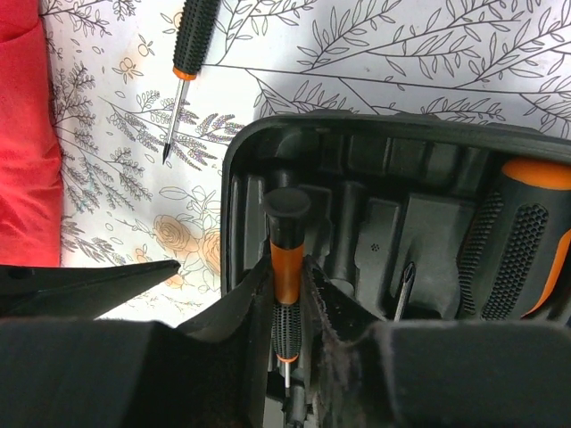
For someone being photographed and looking back at this camera, is the screwdriver seen at (194, 21) on their left or right?
Right
If you swept your gaze across the photo from one side edge to the other, which edge, left or right, should you start from to reach the red cloth seen at (30, 155) as early as possible?
Left
Is the screwdriver seen at (194, 21) neither right of the centre nor in the exact middle of the photo?
Yes
